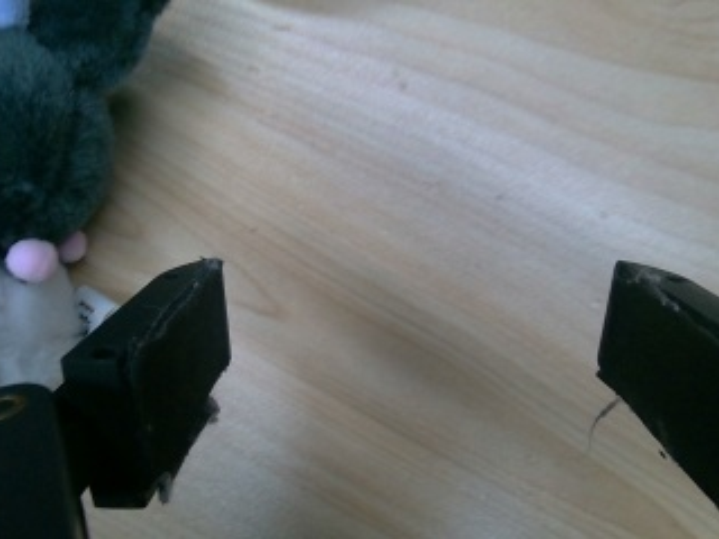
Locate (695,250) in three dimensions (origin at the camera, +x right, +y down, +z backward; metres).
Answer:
(0.105, -0.006, -0.148)

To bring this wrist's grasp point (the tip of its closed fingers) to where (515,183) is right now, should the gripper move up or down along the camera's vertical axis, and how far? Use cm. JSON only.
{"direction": "up", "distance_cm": 3.3}

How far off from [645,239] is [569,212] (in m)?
0.03

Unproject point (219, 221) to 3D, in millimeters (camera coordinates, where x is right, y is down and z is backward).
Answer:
(-43, -15, -150)

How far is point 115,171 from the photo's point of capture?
0.15 metres

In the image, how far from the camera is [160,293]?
82mm

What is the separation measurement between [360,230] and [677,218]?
9.9 cm

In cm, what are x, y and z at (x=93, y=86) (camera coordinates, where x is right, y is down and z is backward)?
(-6.5, -4.5, -12.0)

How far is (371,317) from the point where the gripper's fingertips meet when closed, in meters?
0.04

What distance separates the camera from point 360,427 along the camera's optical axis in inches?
5.71

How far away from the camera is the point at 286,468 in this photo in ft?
0.47

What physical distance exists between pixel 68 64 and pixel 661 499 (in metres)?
0.20

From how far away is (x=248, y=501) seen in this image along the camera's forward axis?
0.14 metres

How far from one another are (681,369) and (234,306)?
0.12 m

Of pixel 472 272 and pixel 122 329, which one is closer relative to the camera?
pixel 122 329

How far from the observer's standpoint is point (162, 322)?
74 millimetres

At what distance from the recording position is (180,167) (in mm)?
151

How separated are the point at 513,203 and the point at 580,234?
23 millimetres

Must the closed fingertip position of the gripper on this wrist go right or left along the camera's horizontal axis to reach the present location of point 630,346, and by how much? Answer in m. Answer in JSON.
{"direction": "right", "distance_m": 0.037}

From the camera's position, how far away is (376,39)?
6.04 inches

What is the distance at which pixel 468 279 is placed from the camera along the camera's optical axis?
0.15m

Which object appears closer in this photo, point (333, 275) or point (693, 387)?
point (693, 387)

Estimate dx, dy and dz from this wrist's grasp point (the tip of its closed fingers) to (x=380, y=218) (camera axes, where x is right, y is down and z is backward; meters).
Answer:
(-0.006, -0.022, -0.037)

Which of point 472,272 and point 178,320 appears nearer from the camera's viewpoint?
point 178,320

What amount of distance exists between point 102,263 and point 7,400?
9.4 cm
